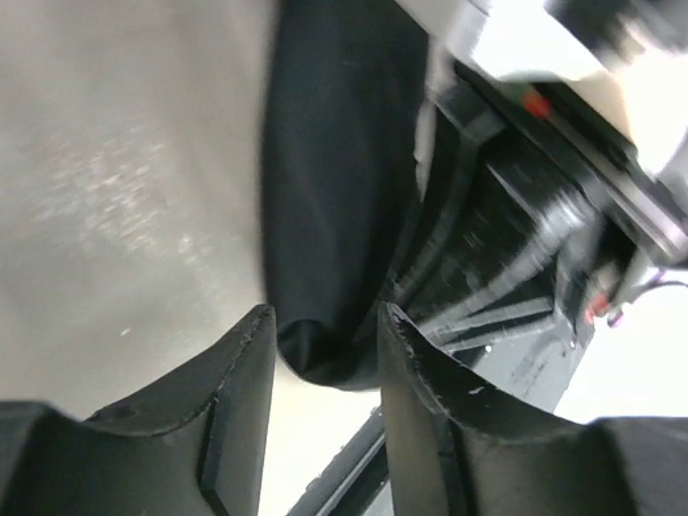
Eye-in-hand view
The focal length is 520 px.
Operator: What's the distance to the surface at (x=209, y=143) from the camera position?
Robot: Maybe 0.164 metres.
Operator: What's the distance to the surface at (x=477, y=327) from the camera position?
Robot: Maybe 0.196 metres.
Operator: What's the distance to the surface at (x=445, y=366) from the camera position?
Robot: Maybe 0.098 metres.
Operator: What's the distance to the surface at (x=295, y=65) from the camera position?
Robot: Maybe 0.186 metres.
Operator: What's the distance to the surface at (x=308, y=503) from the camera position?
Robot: Maybe 0.229 metres.
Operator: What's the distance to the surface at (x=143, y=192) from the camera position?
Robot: Maybe 0.149 metres.
